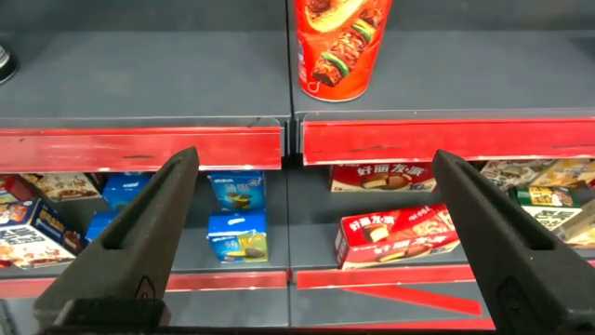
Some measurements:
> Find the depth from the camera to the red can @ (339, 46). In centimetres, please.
Somewhere near 22.9 centimetres.
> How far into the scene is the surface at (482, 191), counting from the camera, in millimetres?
It's roughly 99 millimetres from the lens.
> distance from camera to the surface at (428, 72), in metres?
0.294 metres from the camera.
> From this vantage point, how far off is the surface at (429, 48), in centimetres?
I'd say 31.6 centimetres.
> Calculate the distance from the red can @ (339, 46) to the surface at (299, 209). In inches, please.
That's roughly 17.9 inches.
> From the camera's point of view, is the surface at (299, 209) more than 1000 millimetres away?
no
